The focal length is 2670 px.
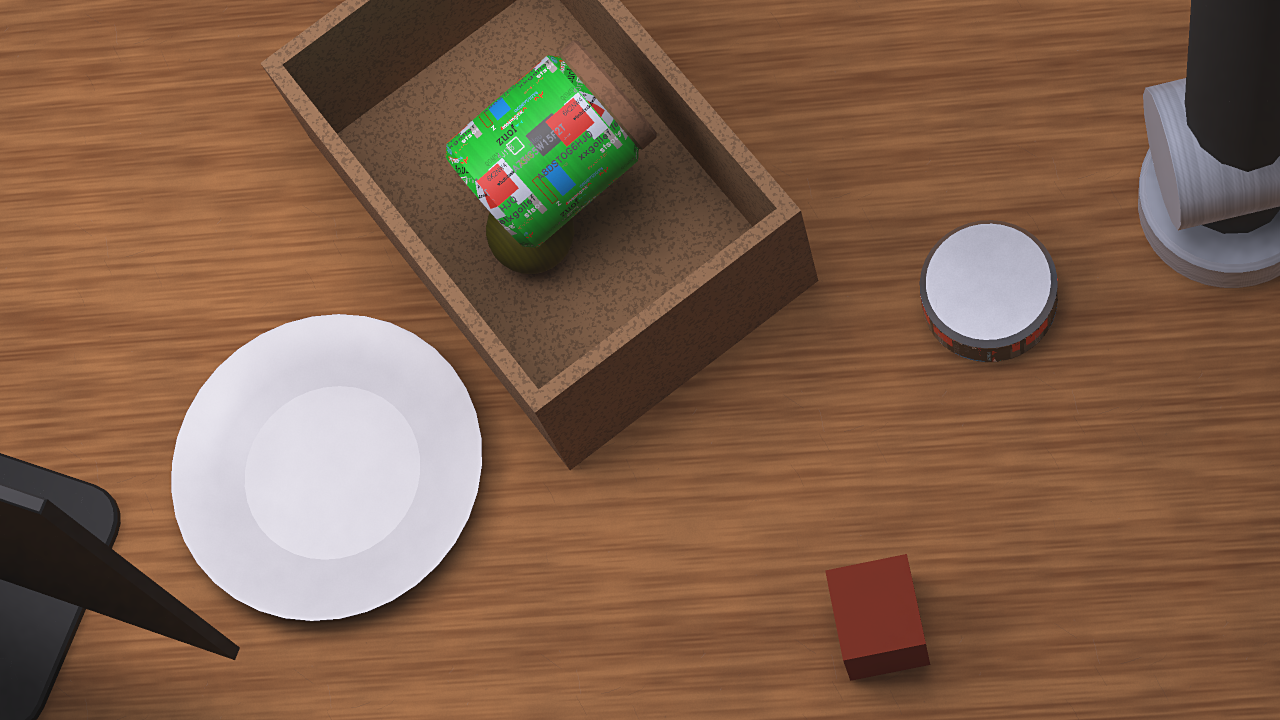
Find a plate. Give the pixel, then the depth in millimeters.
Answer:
(326,467), 1712 millimeters

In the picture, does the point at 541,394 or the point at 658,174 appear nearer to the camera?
the point at 541,394

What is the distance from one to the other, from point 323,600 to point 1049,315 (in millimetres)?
486

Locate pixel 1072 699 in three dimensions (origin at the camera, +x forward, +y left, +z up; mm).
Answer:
(1597, -259, -203)

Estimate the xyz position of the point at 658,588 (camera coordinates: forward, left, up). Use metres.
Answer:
(1.657, -0.011, -0.142)

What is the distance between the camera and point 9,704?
1686 millimetres

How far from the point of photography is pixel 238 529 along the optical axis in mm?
1703

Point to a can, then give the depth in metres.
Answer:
(989, 291), 1.651 metres

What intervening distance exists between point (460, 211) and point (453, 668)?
1.003 feet

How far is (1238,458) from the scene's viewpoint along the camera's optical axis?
5.345ft

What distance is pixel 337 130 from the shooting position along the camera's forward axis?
178.7 cm

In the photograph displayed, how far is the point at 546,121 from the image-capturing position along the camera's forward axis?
160.6 centimetres

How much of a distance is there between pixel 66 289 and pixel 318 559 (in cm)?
26.7

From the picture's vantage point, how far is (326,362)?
1730 mm

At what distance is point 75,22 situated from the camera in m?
1.852

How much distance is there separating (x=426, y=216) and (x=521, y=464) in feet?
0.607

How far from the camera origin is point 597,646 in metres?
1.651

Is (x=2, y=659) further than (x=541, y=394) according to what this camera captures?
Yes
